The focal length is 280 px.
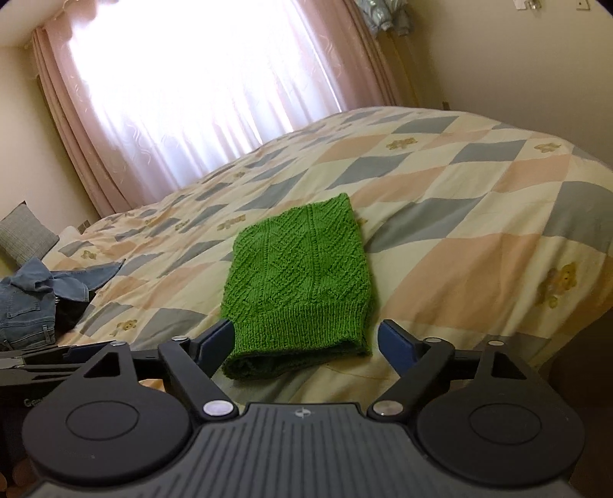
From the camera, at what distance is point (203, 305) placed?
43.4 cm

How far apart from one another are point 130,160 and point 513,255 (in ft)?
8.014

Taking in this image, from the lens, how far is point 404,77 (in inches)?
74.58

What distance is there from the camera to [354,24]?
1612 mm

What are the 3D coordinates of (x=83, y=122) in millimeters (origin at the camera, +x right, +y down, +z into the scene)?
(-1828, -1113, 1621)

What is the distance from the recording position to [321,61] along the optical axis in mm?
1807

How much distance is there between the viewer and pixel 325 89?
1923mm

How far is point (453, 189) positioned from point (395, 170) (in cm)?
16.8

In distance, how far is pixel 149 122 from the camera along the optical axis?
5.876ft

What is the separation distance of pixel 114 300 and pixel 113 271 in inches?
12.10

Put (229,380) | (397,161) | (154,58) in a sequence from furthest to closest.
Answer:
(154,58)
(397,161)
(229,380)

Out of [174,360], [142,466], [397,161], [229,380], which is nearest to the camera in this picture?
[142,466]

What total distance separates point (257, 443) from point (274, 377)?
26.1 cm

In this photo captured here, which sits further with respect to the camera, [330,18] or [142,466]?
[330,18]

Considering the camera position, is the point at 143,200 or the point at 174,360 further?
the point at 143,200

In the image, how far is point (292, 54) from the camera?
1.753m

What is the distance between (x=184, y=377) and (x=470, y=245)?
331mm

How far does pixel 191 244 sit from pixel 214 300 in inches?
14.37

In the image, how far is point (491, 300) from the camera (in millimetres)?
253

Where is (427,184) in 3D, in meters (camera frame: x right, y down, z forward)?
(0.224, -0.133, 0.473)

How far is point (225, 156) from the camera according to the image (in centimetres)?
204.6

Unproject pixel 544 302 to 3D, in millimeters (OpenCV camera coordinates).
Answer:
(283, 53, 244)
